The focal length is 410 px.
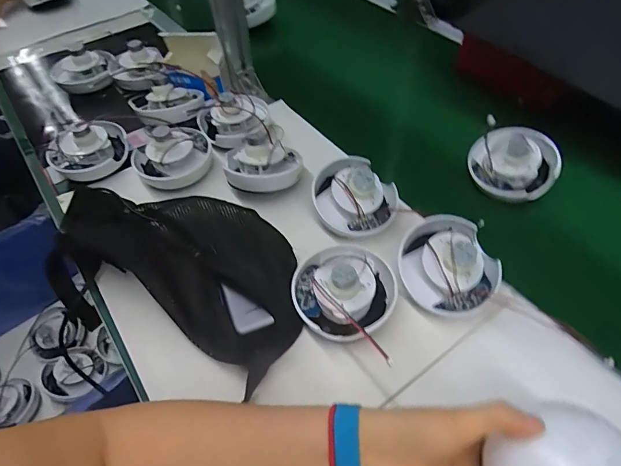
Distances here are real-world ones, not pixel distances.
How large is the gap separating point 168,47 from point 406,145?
0.60 m

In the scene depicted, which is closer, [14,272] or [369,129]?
[14,272]

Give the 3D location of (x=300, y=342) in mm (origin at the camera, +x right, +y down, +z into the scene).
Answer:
(-10, 113, 422)

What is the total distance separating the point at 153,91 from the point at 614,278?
0.68 m

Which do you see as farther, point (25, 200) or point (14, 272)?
point (25, 200)

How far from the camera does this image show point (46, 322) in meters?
0.79

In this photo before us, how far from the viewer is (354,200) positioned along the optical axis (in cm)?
47.7

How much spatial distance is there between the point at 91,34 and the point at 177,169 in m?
0.46

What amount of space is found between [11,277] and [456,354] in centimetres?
73.2

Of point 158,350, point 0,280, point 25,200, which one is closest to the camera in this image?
point 158,350

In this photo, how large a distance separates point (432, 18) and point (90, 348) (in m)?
0.95

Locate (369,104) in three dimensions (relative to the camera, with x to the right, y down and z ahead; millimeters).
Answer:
(136, -292, 937)

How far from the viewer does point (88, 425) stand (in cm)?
31.1

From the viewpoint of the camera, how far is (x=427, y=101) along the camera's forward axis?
3.143ft

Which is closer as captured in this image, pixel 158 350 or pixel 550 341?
pixel 550 341

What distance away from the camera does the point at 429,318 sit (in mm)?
434

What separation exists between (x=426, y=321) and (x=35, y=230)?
70.1 cm

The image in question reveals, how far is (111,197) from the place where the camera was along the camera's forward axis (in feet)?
1.59

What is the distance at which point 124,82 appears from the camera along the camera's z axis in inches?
26.17

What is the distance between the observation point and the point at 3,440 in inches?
10.41

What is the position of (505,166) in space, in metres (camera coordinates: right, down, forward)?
(0.250, -0.085, 0.526)

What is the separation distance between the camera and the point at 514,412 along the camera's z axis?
28.4 centimetres

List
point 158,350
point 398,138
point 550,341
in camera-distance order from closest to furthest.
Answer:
point 550,341, point 158,350, point 398,138
